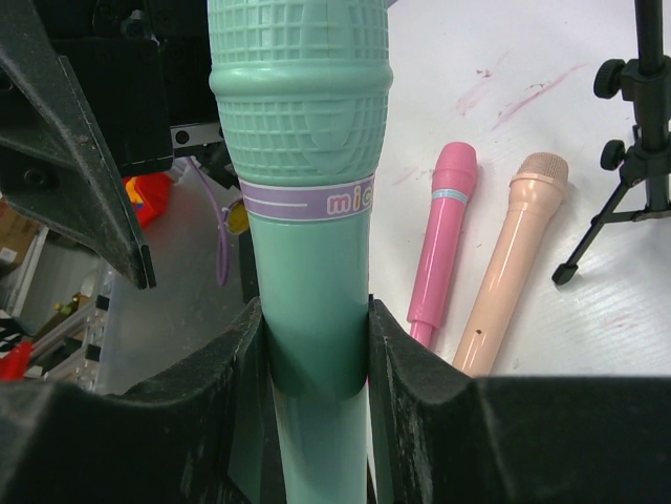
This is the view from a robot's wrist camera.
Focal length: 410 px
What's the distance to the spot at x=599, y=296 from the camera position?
~0.336 m.

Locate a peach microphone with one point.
x=515, y=263

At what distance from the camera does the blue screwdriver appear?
Not found.

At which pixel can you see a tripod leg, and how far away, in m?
x=613, y=206, 0.303 m

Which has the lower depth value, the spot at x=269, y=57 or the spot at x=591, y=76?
The spot at x=269, y=57.

